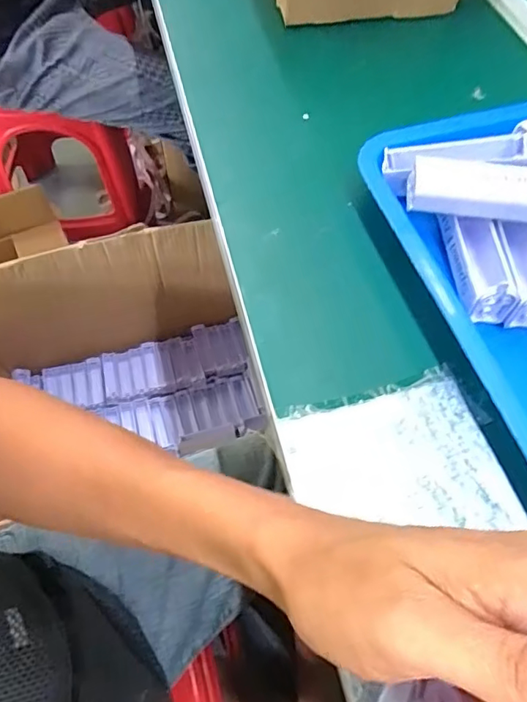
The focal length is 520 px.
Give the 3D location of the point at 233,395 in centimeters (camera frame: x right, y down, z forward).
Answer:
(-6.1, 8.5, 103.3)

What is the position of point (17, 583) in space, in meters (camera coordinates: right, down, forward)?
(-0.181, 0.169, 0.384)

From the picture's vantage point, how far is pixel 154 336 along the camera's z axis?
1.015 meters

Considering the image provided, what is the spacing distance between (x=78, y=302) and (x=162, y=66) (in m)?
0.417

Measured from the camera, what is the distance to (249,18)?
604 mm

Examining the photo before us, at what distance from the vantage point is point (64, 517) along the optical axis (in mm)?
288

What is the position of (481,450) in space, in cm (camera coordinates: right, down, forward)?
(12.8, 5.8, 31.8)

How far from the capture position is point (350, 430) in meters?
0.321

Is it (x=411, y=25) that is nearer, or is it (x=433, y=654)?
(x=433, y=654)

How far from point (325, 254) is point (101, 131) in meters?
0.563

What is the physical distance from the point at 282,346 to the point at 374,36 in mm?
477

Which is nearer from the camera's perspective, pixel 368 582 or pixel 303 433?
pixel 368 582

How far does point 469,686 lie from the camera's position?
0.509 ft

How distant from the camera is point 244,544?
0.221m

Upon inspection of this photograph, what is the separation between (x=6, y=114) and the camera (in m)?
0.968

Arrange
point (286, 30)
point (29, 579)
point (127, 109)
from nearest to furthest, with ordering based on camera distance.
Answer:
1. point (29, 579)
2. point (286, 30)
3. point (127, 109)

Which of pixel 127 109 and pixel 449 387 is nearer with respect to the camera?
pixel 449 387

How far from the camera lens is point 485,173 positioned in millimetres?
354

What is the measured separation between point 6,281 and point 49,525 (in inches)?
23.80

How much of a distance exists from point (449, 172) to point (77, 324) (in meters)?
0.730

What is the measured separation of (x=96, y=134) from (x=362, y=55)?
656 mm

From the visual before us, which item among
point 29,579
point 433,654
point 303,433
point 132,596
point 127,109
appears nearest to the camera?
point 433,654

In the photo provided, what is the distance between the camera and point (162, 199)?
127.7 cm
